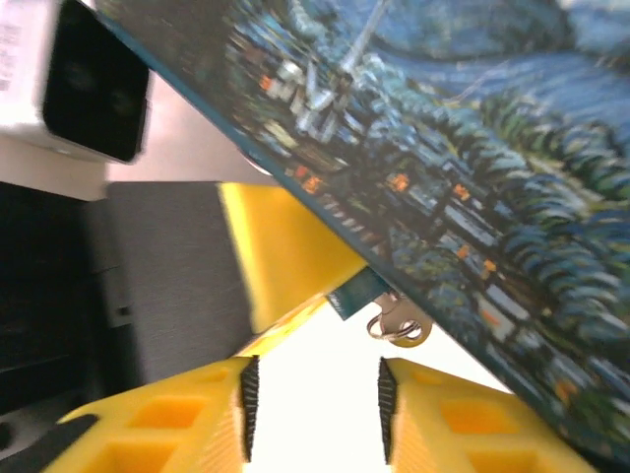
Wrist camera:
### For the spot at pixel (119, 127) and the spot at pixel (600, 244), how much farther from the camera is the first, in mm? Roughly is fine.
84 millimeters

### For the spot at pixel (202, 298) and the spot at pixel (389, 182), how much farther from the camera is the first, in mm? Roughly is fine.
25 millimeters

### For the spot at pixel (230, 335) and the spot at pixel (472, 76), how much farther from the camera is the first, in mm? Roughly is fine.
31 millimeters

